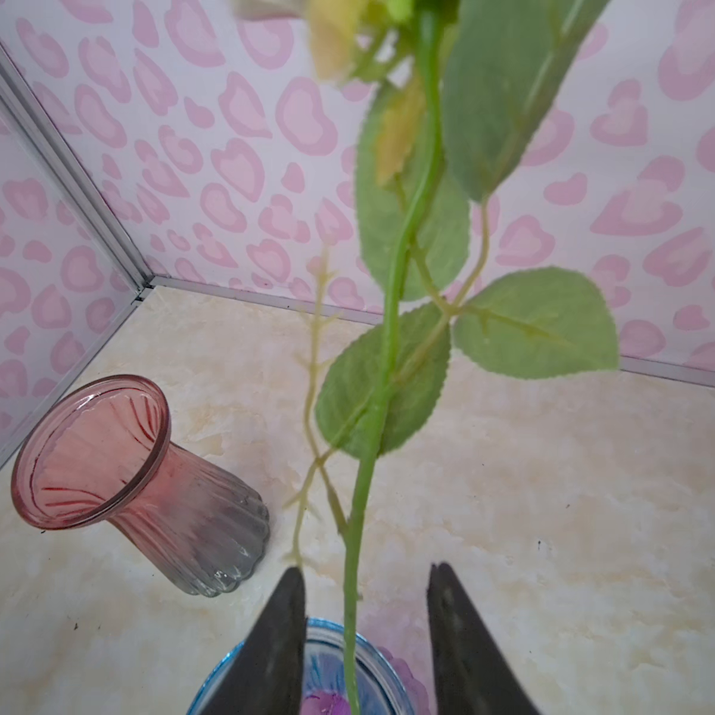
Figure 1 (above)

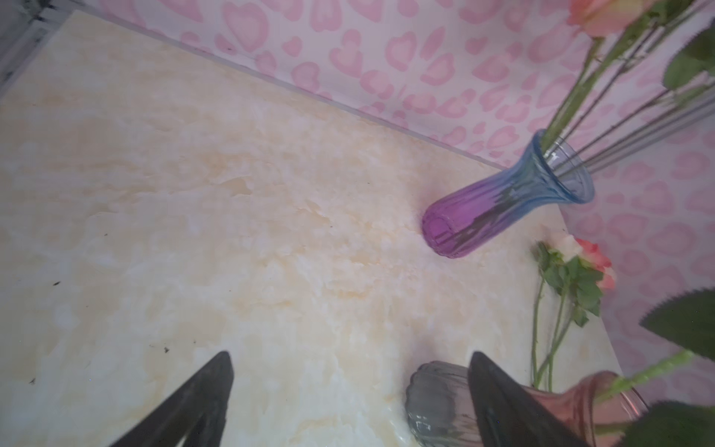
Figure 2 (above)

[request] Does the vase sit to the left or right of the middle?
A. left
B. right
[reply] B
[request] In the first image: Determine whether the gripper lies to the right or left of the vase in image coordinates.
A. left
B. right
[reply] B
